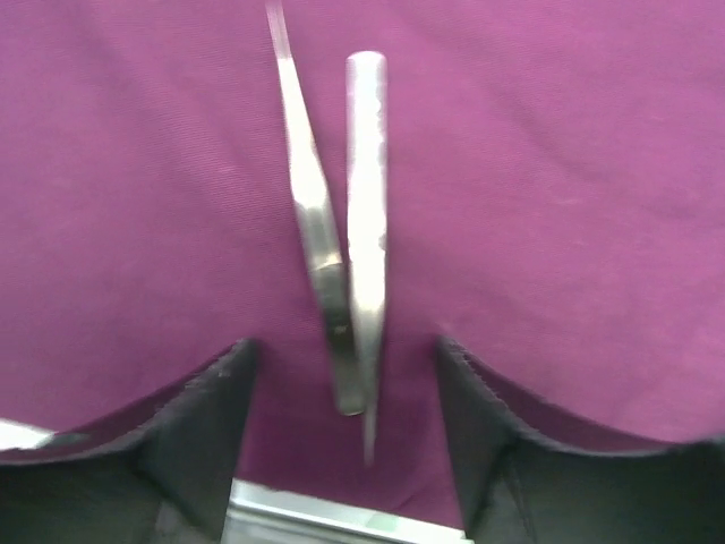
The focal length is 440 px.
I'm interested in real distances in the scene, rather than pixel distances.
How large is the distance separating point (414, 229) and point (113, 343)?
109mm

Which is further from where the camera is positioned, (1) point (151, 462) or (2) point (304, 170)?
(2) point (304, 170)

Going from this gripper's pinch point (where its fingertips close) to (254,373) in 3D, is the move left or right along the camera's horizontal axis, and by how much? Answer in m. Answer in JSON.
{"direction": "left", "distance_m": 0.031}

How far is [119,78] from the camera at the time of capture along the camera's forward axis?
138 mm

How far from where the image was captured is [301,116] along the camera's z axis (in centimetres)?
14.0

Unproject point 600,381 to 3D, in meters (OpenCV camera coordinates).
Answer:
(0.082, 0.038, 0.156)

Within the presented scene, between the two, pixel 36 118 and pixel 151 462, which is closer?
pixel 151 462

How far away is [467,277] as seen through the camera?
15.0cm

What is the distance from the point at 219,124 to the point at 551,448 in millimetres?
130

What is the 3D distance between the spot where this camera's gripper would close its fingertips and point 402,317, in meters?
0.022

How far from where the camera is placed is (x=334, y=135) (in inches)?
5.60

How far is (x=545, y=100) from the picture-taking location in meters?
0.143

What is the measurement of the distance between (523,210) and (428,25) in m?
0.067

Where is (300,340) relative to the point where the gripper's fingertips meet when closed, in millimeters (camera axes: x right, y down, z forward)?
(-15, -2, 3)

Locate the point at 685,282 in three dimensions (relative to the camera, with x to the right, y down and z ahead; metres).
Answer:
(0.110, 0.002, 0.153)

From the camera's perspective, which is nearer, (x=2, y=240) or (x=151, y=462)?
(x=151, y=462)

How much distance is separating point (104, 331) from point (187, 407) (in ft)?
0.257

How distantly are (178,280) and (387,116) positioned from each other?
0.088 m

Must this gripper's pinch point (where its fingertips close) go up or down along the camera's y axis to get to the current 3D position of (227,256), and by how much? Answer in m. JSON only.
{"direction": "up", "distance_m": 0.031}

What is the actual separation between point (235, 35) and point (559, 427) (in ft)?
0.462

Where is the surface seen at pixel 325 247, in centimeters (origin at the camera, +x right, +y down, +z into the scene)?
(-1.4, -0.9, 14.5)

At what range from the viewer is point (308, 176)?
142 millimetres

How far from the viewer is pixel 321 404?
0.505 feet

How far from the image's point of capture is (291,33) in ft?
0.452

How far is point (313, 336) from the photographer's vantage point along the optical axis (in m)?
0.151
